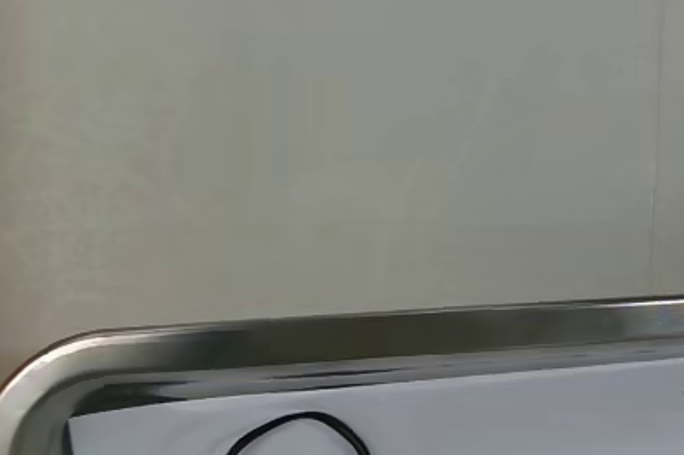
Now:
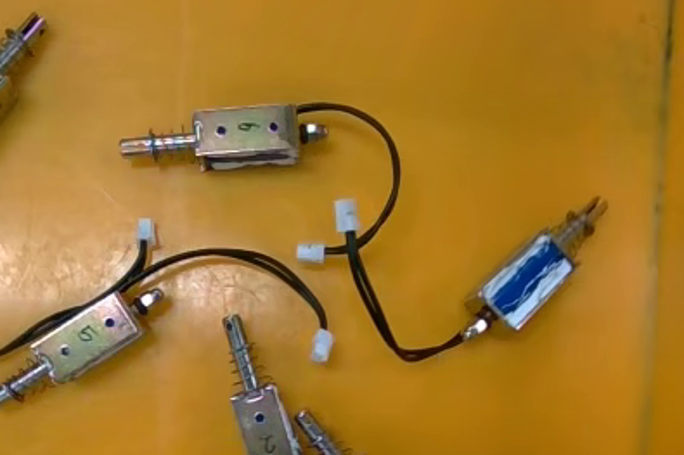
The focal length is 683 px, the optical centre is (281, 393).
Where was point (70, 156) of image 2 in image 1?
out of view
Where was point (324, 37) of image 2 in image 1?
out of view
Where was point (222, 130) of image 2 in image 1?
out of view
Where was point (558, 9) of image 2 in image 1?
out of view
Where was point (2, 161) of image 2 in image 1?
out of view
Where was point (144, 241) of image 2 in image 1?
out of view
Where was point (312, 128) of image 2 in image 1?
out of view
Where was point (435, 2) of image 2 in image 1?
out of view
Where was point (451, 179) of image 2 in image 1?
out of view
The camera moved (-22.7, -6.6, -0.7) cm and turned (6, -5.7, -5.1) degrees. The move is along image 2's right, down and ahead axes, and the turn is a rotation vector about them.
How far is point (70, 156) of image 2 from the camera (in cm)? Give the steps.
Match in image 1: out of view, so can't triangulate
Depth by eye ≈ 20.7 cm
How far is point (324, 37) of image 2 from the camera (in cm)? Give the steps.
Match in image 1: out of view, so can't triangulate
Depth by eye ≈ 20.9 cm
